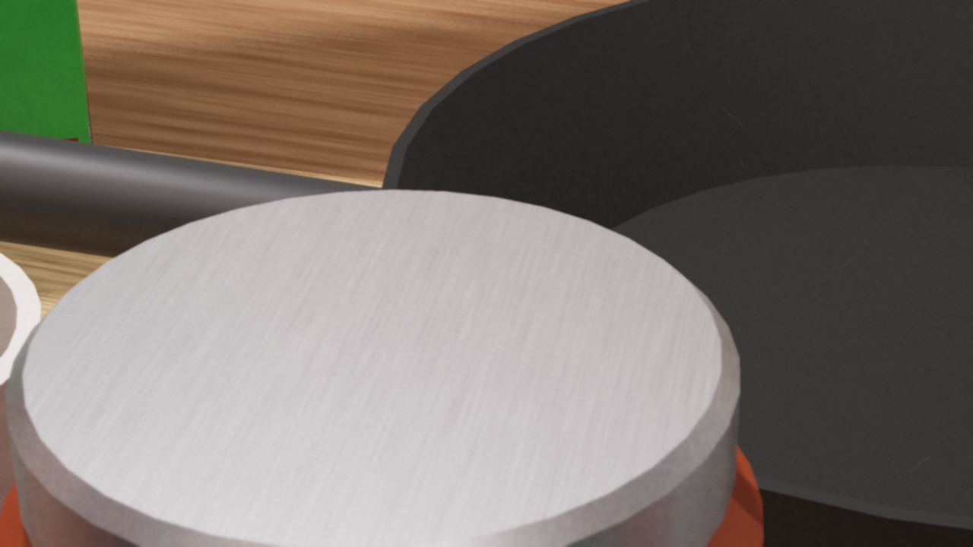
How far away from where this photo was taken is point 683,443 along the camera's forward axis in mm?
194

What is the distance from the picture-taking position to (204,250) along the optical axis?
0.752ft

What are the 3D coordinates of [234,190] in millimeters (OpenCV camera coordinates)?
(-49, -16, 395)

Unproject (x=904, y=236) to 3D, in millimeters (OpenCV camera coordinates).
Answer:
(96, -9, 470)

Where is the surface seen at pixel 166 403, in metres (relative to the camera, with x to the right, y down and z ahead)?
(-0.032, 0.013, 0.201)

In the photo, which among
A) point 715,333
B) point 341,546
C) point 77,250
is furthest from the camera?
point 77,250

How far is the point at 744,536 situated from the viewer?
0.693 feet

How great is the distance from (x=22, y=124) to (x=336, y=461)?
302 mm

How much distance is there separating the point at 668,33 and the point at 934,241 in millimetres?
81

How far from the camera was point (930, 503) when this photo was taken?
1.236ft

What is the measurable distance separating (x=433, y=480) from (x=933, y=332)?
0.263 m

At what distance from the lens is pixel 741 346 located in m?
0.428

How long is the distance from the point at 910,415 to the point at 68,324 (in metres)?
0.229

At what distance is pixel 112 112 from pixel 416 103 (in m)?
0.082

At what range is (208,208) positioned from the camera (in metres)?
0.393

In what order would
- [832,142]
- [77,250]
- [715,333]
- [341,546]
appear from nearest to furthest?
1. [341,546]
2. [715,333]
3. [77,250]
4. [832,142]

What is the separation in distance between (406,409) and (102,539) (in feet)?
0.105

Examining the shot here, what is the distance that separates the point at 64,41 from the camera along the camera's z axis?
0.467 m

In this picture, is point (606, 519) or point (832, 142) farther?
point (832, 142)

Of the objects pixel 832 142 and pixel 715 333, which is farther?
pixel 832 142

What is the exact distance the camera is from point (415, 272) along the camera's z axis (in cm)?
22.4

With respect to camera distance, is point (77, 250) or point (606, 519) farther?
point (77, 250)

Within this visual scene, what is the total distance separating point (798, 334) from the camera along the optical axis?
43.2cm
